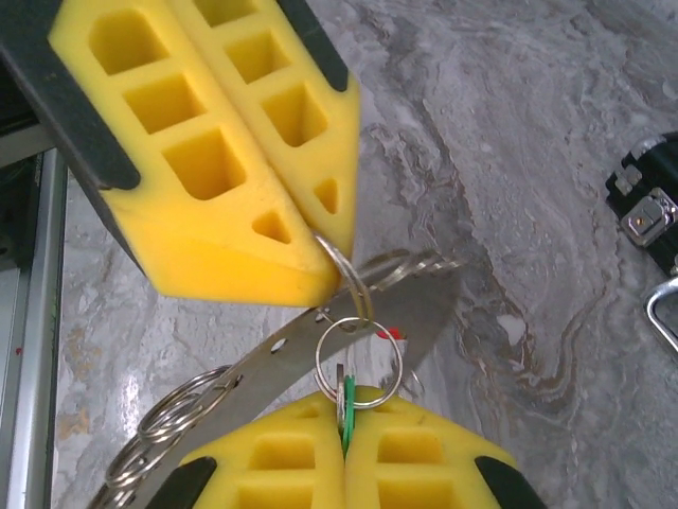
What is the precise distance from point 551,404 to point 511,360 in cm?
3.4

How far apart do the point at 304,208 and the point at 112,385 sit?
244 mm

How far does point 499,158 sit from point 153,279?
14.20 inches

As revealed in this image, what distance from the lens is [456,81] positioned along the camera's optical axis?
440mm

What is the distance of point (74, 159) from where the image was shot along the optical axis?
0.062m

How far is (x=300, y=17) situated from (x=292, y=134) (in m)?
0.022

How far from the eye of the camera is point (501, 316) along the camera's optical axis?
0.286 m

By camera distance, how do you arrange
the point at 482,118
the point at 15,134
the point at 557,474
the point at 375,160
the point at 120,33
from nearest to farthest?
the point at 120,33 < the point at 15,134 < the point at 557,474 < the point at 375,160 < the point at 482,118

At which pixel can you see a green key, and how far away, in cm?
(349, 415), 7.5 cm

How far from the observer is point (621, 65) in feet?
1.525

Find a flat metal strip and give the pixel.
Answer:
(278, 355)

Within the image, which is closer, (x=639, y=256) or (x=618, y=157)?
(x=639, y=256)

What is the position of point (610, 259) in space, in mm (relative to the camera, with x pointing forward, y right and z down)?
(315, 208, 3)

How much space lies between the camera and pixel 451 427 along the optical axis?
0.238 feet

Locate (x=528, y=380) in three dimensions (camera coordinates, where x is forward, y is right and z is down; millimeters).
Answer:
(262, 120, 80)

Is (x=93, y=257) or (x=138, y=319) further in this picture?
(x=93, y=257)

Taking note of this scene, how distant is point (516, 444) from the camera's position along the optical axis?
241 millimetres

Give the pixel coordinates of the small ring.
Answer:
(359, 362)

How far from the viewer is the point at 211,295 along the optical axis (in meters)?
0.078

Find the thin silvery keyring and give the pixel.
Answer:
(349, 278)

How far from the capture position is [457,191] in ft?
1.150
